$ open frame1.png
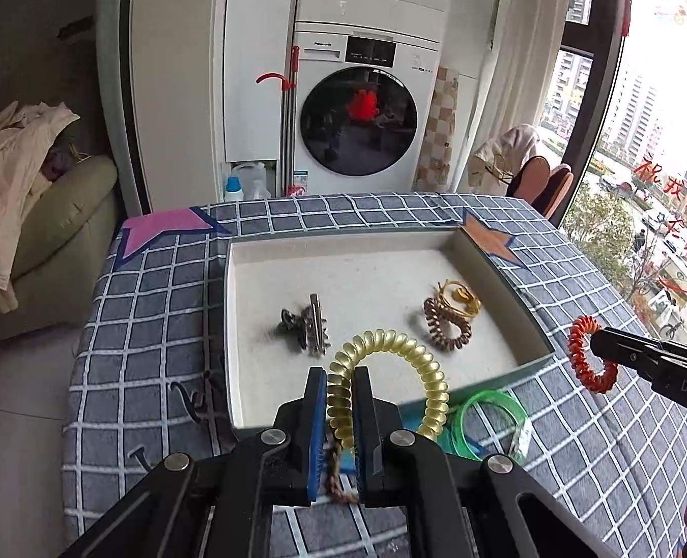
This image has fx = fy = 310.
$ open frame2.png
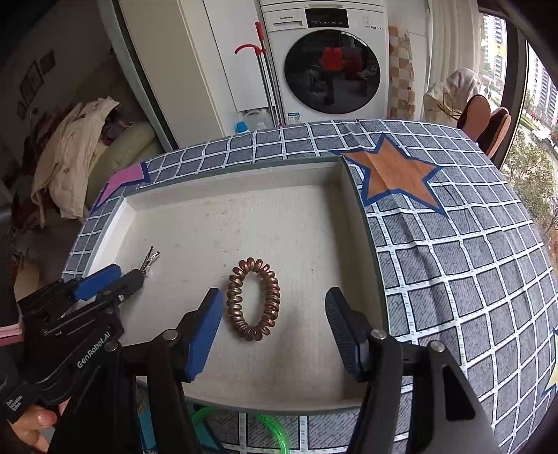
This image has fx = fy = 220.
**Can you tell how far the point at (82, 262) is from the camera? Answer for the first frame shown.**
Its depth is about 658 millimeters.

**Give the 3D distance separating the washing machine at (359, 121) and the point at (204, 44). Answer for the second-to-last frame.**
Looks like 716 millimeters.

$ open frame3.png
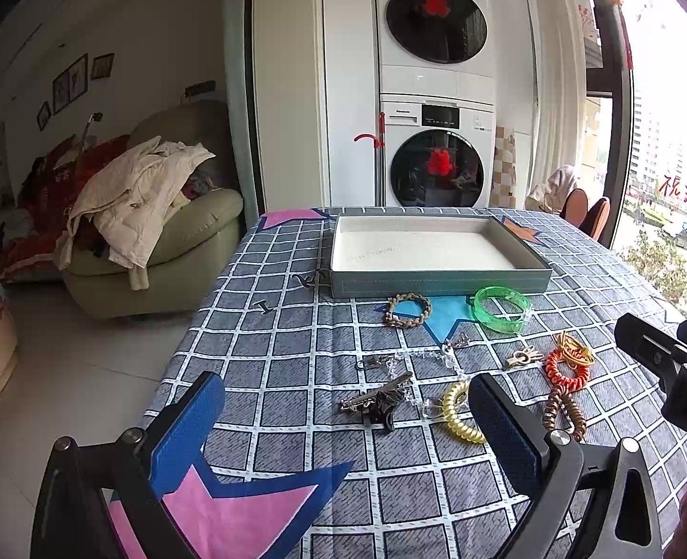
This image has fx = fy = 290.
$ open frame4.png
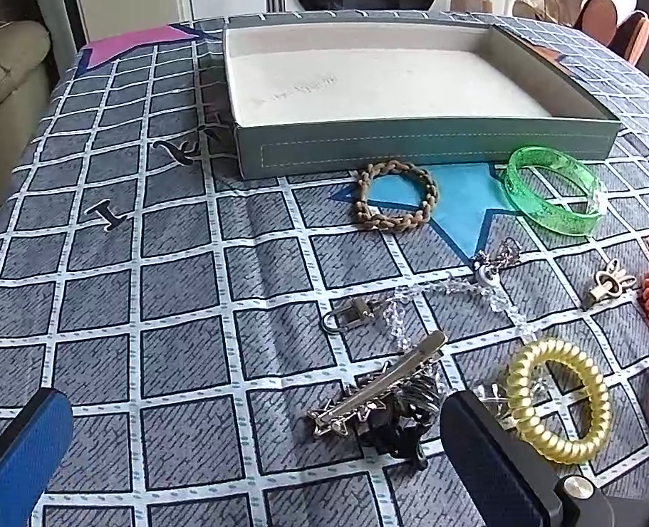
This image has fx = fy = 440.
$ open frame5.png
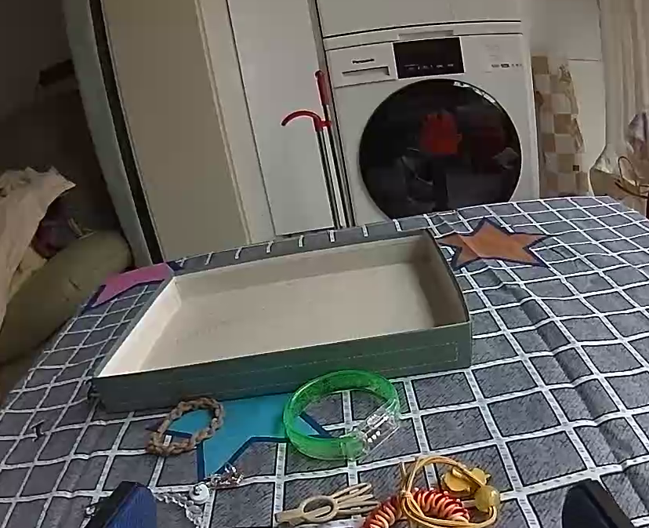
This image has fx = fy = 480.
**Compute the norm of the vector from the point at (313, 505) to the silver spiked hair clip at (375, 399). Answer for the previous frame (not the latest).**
I get 46 millimeters.

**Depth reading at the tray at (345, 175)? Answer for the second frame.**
Somewhere near 190 millimeters.

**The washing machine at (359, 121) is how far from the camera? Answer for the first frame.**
Estimated at 1195 millimeters.

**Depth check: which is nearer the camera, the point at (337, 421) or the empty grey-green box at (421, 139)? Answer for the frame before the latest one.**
The closer one is the point at (337, 421).

